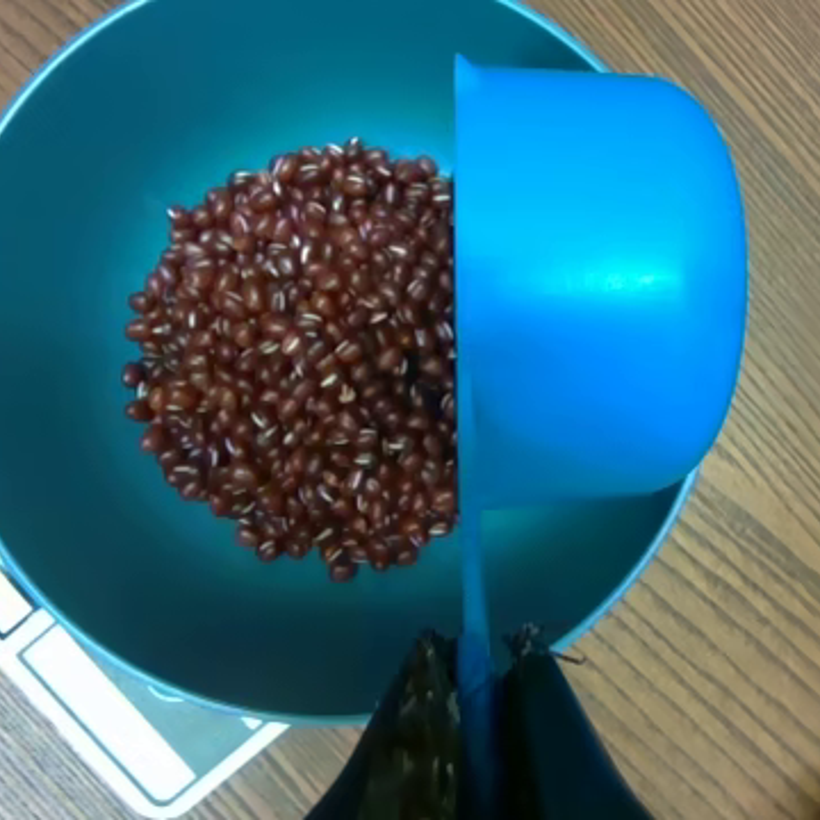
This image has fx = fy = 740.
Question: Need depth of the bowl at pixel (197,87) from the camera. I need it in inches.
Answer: 7.2 in

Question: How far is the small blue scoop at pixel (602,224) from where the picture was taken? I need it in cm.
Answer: 11.6 cm

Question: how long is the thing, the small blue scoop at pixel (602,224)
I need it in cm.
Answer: 7.4 cm

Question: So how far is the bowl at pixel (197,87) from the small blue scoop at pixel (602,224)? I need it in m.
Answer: 0.125 m

